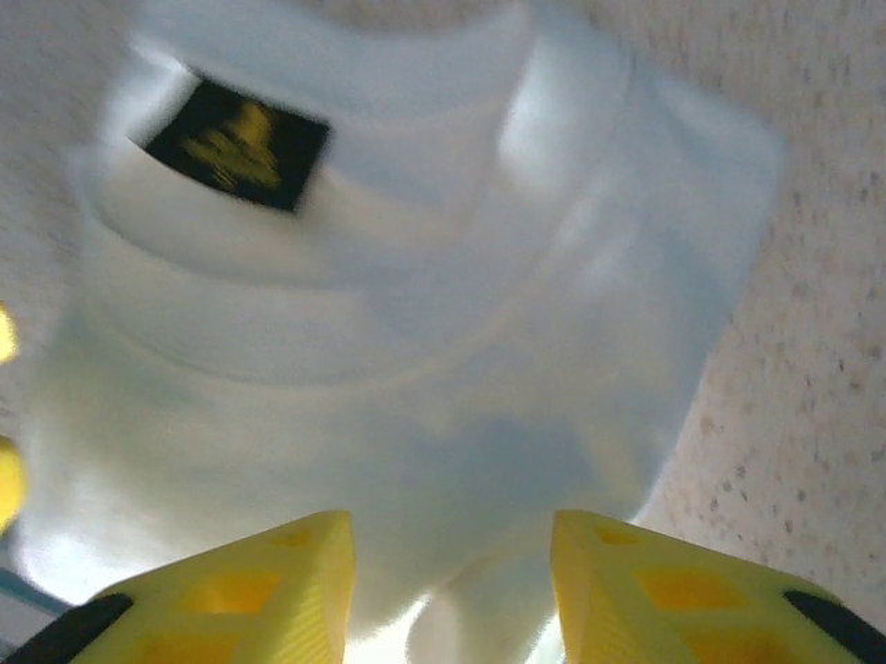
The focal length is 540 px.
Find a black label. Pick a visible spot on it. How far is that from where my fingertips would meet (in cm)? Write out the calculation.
Where the fingertips would meet: at (453, 538), depth ≈ 9.3 cm
Black label: at (254, 151), depth ≈ 14.2 cm
Ahead = object depth − fingertip depth = 14.2 − 9.3 = 4.9 cm
Right of the fingertips ≈ -5.2 cm
Down from the fingertips ≈ -8.3 cm
Straight-line distance = √(ahead² + right² + down²) = √(4.9² + (-5.2)² + (-8.3)²) = 11.0 cm
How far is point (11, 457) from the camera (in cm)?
9.3
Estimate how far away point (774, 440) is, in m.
0.165
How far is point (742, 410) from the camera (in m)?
0.167
